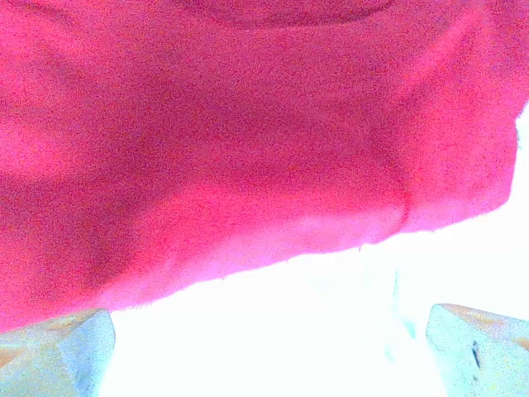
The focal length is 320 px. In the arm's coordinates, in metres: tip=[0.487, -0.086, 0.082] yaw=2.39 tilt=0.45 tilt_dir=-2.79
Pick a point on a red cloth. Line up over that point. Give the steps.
Red cloth: pixel (190, 142)
Going straight down, the gripper lands at: (240, 266)
Offset right in the picture ≈ -0.023 m
Offset up in the picture ≈ 0.059 m
Picture right, in the arm's axes = (cos(yaw), sin(yaw)) = (cos(2.39), sin(2.39)) = (-0.731, 0.683)
Picture up, in the arm's axes = (-sin(yaw), cos(yaw)) = (-0.683, -0.731)
Move = offset right × picture right + offset up × picture up = -0.023 × (-0.731, 0.683) + 0.059 × (-0.683, -0.731) = (-0.023, -0.059) m
New position = tip + move = (0.487, -0.086) + (-0.023, -0.059) = (0.464, -0.145) m
Length of the move = √((-0.023)² + (-0.059)²) = 0.063 m
Lined up already (within 0.02 m)? 0.063 ≥ 0.02, so no
